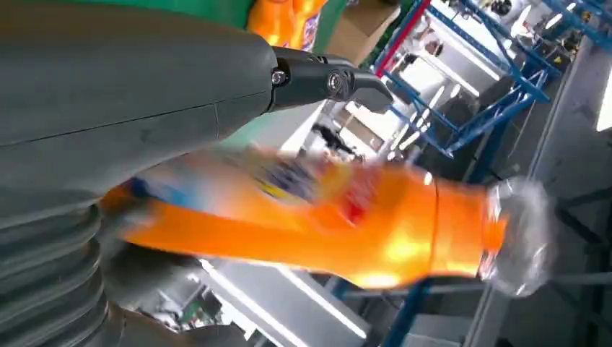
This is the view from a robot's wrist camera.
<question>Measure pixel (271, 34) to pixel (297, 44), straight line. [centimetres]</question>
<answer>10.9 centimetres</answer>
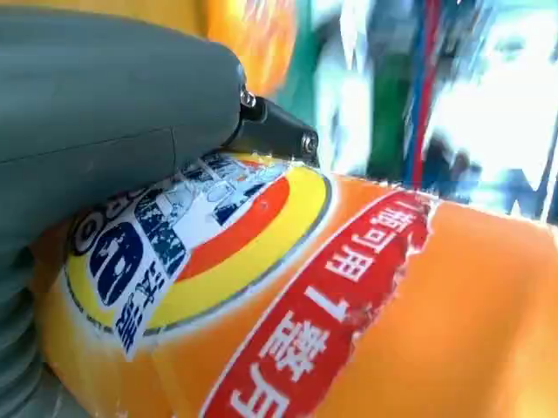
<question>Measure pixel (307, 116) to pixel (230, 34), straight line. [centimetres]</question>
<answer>39.2 centimetres</answer>
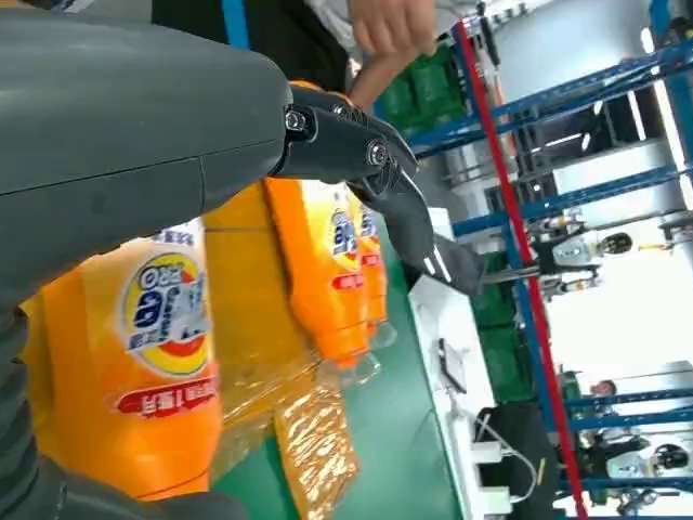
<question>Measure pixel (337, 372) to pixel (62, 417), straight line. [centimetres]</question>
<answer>33.2 centimetres</answer>
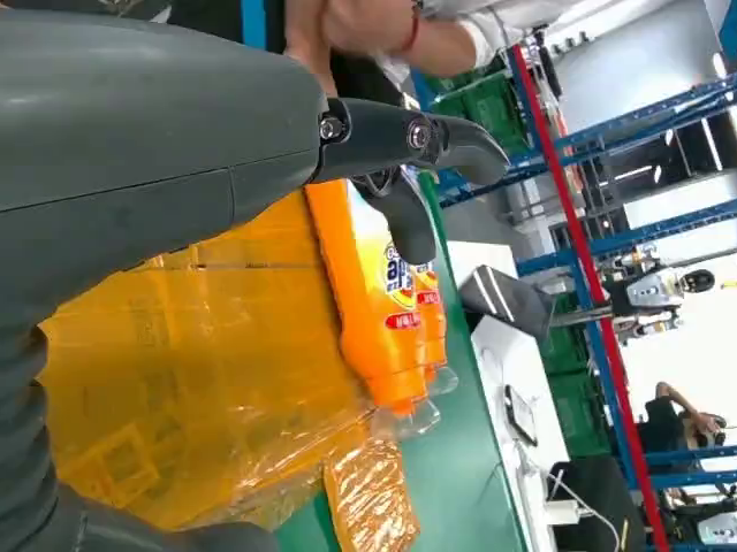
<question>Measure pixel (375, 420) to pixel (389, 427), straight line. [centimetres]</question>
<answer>2.6 centimetres</answer>
